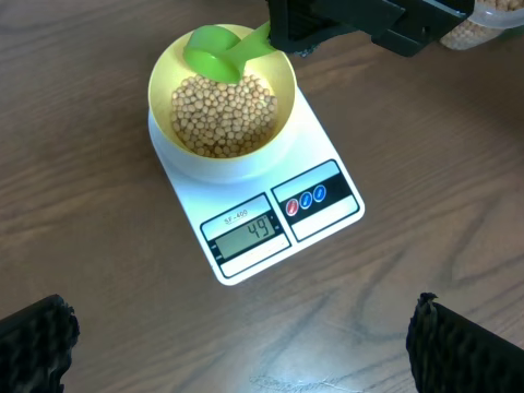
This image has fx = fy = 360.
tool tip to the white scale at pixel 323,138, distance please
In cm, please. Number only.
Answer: 26.9
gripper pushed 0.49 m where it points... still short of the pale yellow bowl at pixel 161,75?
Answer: no
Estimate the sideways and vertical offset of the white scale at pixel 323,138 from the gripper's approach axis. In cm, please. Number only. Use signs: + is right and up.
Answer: (7.5, -2.6)
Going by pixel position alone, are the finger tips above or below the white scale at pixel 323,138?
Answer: below
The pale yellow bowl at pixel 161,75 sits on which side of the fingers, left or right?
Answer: left
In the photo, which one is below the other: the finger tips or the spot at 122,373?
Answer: the spot at 122,373
